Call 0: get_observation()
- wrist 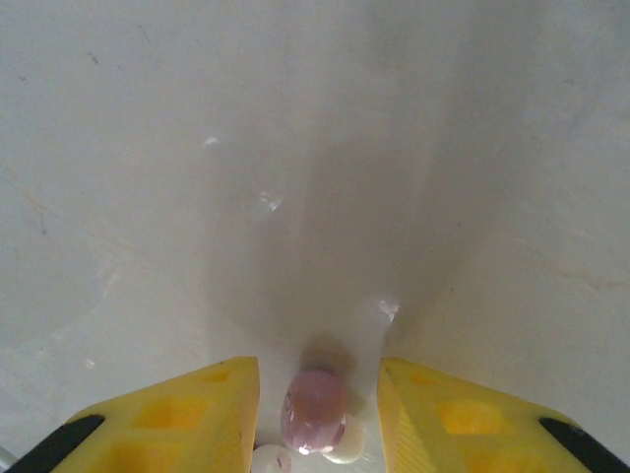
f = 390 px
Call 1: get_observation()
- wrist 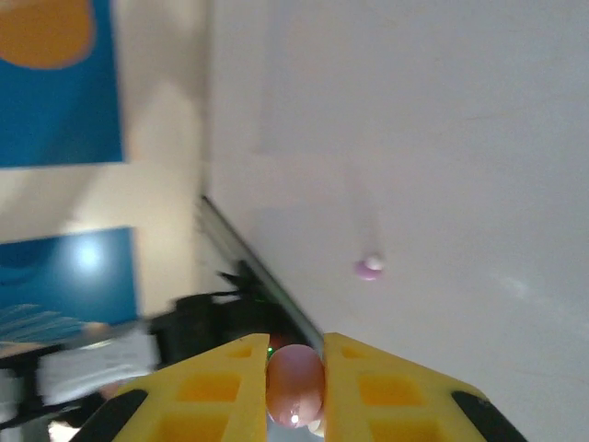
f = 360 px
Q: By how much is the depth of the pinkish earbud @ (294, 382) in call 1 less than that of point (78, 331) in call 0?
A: 4.6cm
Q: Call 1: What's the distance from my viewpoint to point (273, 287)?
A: 48.1cm
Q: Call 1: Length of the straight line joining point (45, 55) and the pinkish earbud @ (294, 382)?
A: 60.7cm
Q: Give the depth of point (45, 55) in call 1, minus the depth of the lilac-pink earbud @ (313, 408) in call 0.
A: 41.0cm
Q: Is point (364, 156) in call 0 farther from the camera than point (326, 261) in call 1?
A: no
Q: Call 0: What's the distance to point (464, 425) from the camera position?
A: 7.1cm
